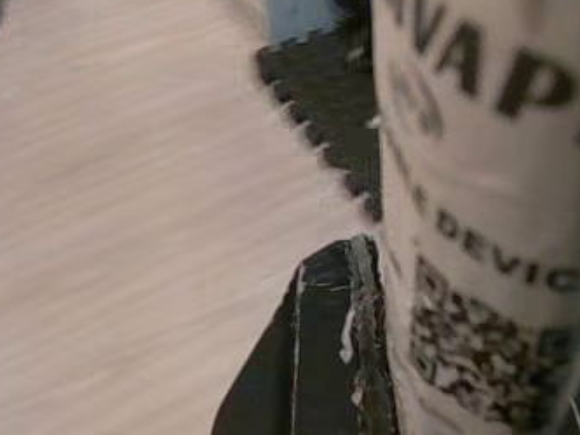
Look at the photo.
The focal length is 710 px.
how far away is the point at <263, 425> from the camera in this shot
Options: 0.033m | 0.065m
0.065m
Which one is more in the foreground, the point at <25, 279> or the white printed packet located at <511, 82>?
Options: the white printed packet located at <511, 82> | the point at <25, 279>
the white printed packet located at <511, 82>
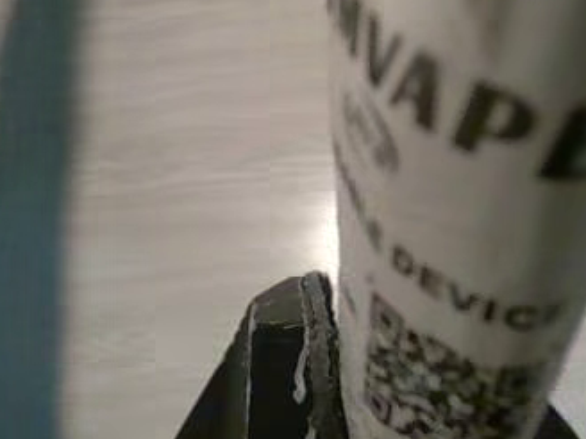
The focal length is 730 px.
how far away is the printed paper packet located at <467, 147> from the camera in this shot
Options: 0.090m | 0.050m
0.050m
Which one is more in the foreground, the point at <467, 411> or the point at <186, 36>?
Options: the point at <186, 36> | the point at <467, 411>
the point at <467, 411>
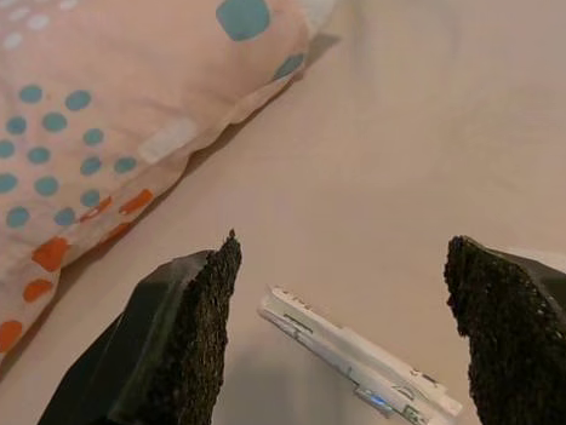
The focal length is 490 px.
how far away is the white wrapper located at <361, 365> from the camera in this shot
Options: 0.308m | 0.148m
0.308m
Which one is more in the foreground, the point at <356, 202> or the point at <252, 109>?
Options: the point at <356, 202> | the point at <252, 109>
the point at <356, 202>
